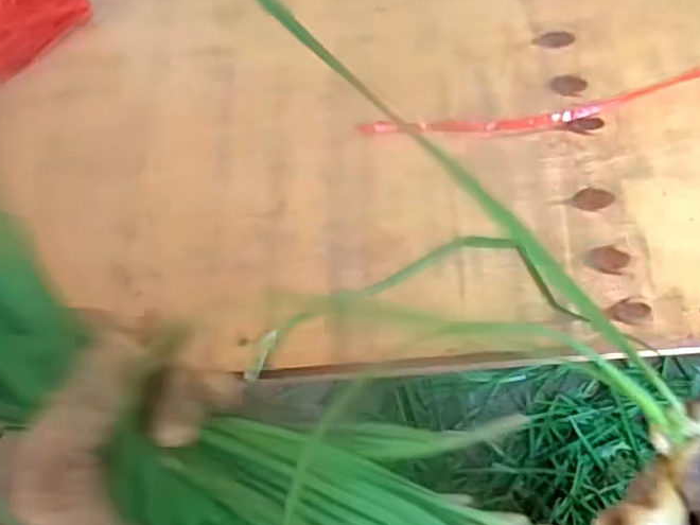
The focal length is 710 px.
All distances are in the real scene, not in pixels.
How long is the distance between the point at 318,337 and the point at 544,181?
18.8cm

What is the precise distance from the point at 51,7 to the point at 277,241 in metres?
0.30

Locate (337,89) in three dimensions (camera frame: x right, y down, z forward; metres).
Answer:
(-0.004, -0.125, 0.564)

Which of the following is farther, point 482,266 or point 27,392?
point 482,266

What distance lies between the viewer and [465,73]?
1.832ft

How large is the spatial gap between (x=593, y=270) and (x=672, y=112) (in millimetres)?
150

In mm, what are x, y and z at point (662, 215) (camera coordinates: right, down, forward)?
(205, -30, 448)

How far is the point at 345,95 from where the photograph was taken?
1.835ft

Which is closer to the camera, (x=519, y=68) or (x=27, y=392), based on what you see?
(x=27, y=392)

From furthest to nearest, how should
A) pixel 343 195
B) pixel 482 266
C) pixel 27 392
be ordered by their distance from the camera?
pixel 343 195
pixel 482 266
pixel 27 392

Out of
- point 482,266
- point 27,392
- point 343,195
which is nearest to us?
point 27,392

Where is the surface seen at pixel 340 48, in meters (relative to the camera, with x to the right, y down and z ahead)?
(-0.002, -0.164, 0.601)

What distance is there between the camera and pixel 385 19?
2.040 ft

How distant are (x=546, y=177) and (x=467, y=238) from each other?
0.07 metres

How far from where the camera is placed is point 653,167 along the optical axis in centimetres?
47.4

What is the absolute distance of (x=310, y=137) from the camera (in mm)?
542

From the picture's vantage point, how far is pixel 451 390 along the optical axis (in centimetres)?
105.0

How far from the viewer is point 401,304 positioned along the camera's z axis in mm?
448

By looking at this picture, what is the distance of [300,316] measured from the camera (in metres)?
0.45

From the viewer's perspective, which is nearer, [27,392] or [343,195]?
[27,392]

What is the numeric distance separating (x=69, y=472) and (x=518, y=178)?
0.34 meters

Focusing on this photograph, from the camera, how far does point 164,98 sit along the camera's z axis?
60.1cm

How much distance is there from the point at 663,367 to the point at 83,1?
0.86 meters
